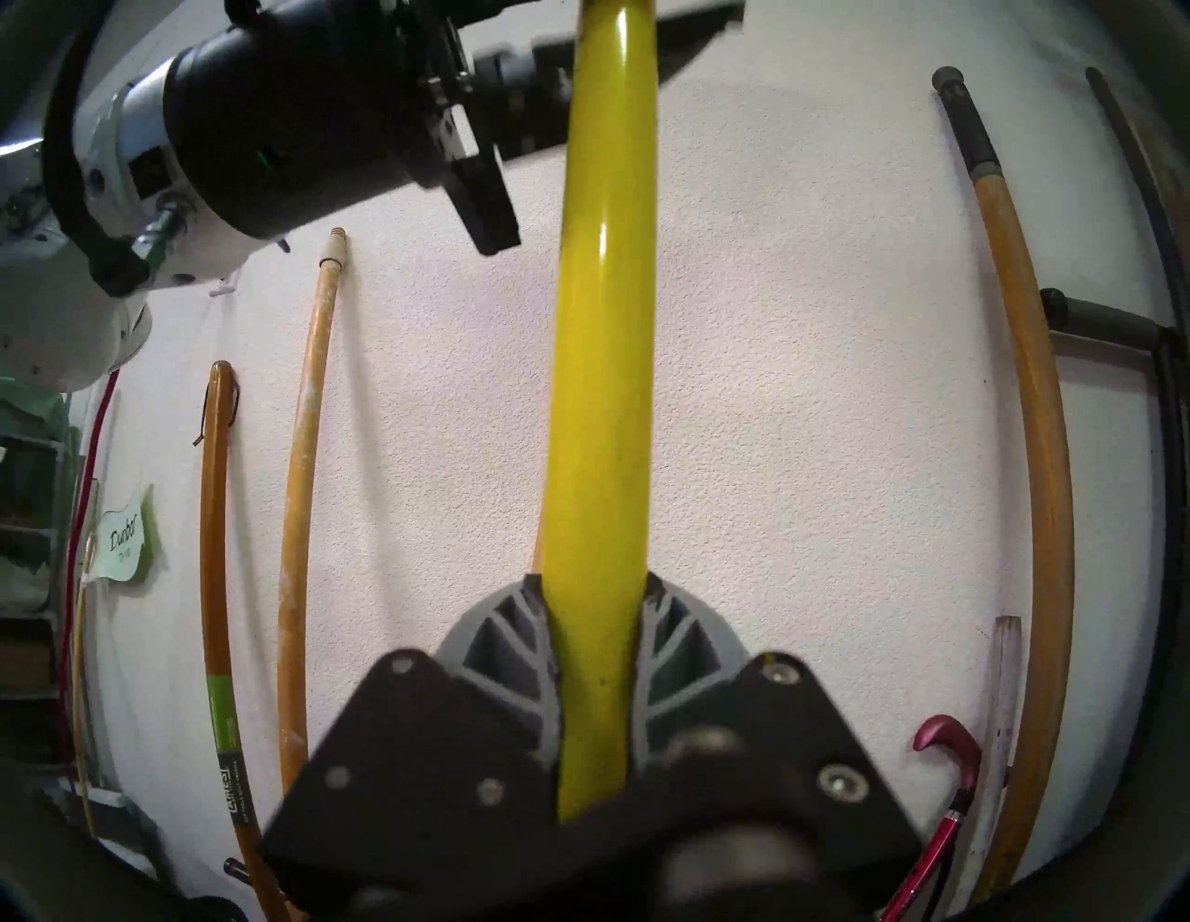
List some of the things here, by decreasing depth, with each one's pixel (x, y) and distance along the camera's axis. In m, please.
1. wooden stick: [219, 410]; 0.553 m
2. wooden stick: [291, 678]; 0.350 m
3. wooden stick: [1007, 647]; 0.311 m

